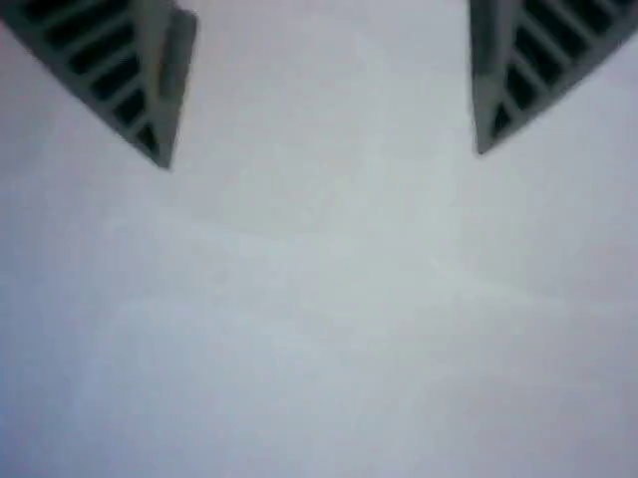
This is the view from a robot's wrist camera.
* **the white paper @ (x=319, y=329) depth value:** 0.224 m.
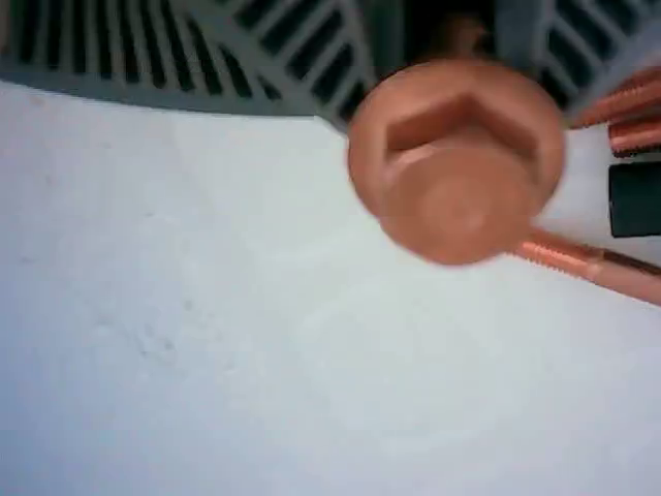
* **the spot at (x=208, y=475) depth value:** 0.203 m.
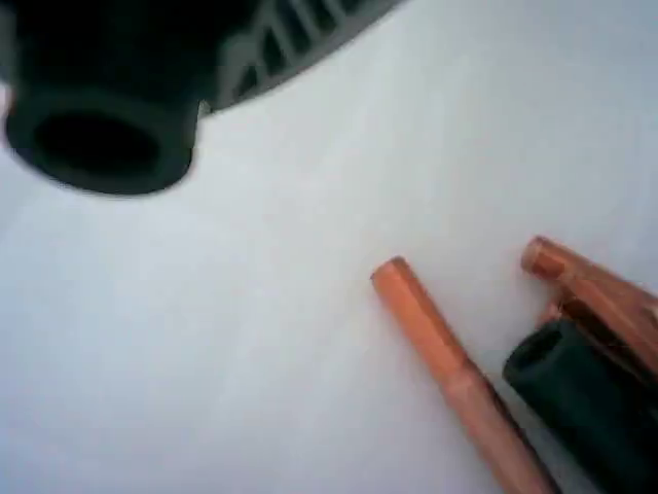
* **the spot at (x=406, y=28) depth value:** 0.213 m.
